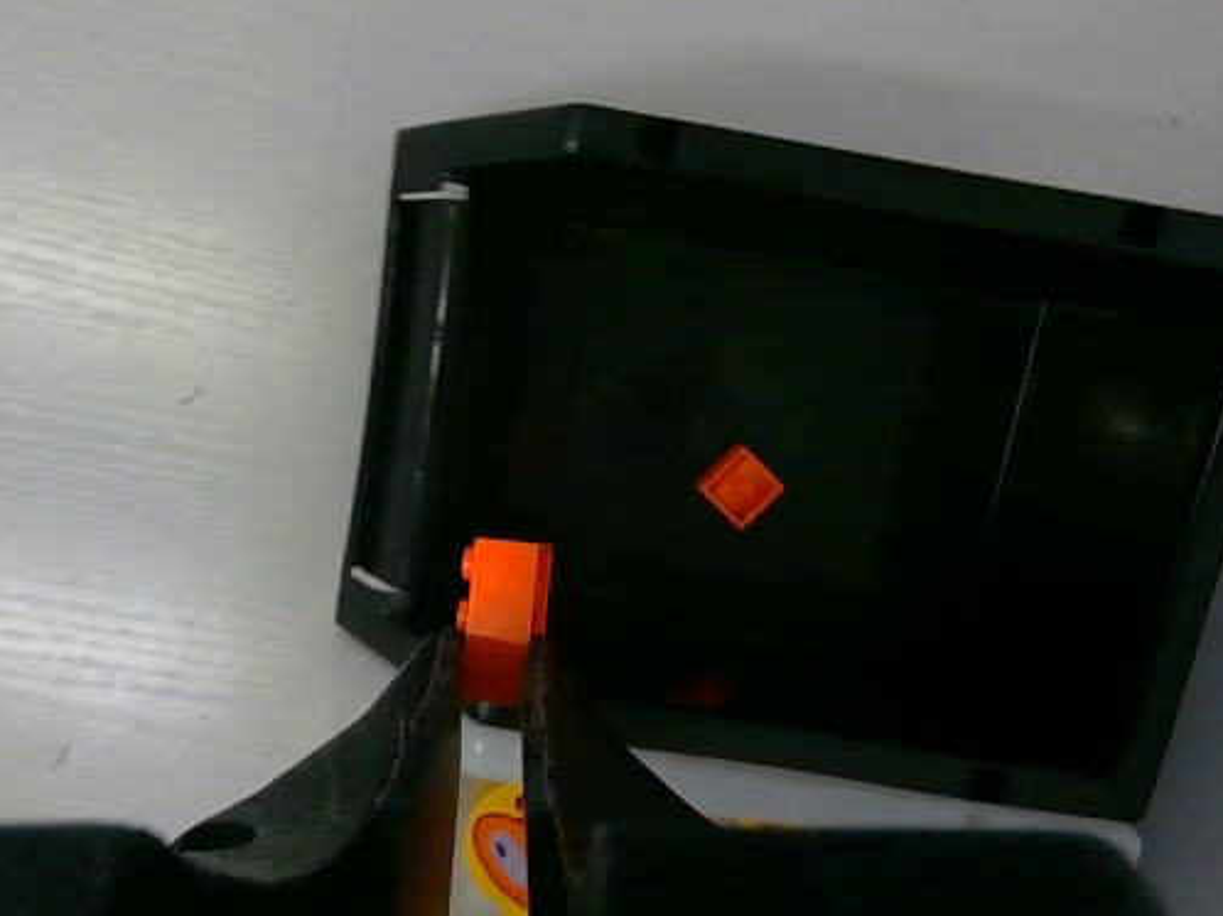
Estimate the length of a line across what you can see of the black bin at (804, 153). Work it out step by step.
Physical span ≈ 12.1 cm
Opposite edges: (754, 764), (861, 152)
Span in the image = √((861 - 754)² + (764 - 152)²) = 621 px
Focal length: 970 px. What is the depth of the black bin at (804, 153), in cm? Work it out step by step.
Distance from the camera = focal length · physical span / span in the image = 970 · 12.1 / 621 = 18.9 cm
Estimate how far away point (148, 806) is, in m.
0.28
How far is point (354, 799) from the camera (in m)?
0.08
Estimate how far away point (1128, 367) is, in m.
0.21
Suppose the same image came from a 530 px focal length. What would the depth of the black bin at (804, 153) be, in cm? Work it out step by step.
Distance from the camera = focal length · physical span / span in the image = 530 · 12.1 / 621 = 10.3 cm
